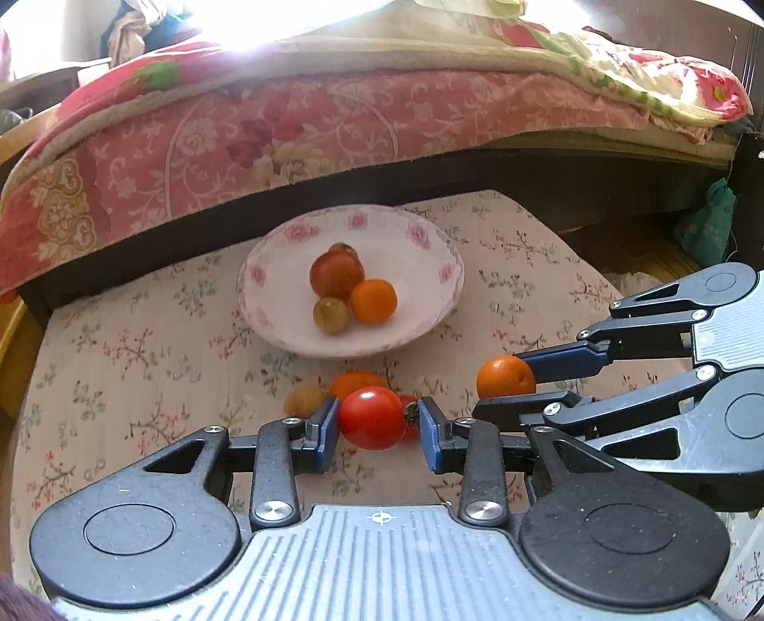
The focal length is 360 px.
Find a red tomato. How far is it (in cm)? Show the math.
Pixel: (371, 417)
Endpoints: (367, 387), (374, 450)
Span in the image = √((374 − 367)² + (450 − 387)²) = 63 px
Physical span ≈ 2.6 cm
Depth = focal length × physical span ÷ span in the image = 360 × 2.6 ÷ 63 = 14.9 cm
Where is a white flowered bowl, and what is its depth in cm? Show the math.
Pixel: (430, 258)
Endpoints: (237, 292), (464, 271)
Span in the image = √((464 − 237)² + (292 − 271)²) = 228 px
Physical span ≈ 17.6 cm
Depth = focal length × physical span ÷ span in the image = 360 × 17.6 ÷ 228 = 27.8 cm
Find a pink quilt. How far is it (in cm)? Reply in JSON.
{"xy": [287, 129], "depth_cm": 31.1}
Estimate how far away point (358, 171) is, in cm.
35.7
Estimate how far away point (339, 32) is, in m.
0.29
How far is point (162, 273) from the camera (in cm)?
32.7
